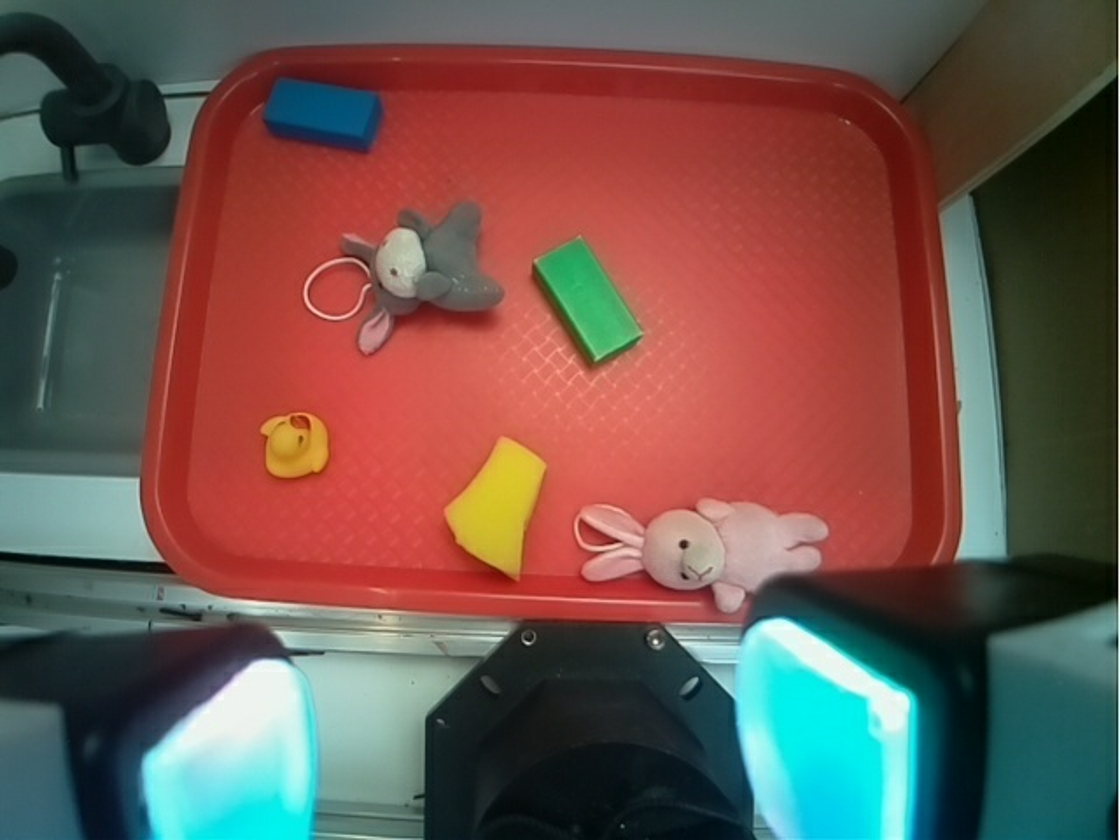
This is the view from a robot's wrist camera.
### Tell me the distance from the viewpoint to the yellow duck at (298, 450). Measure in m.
~0.276 m.

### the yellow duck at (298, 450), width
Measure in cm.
~2.9 cm.

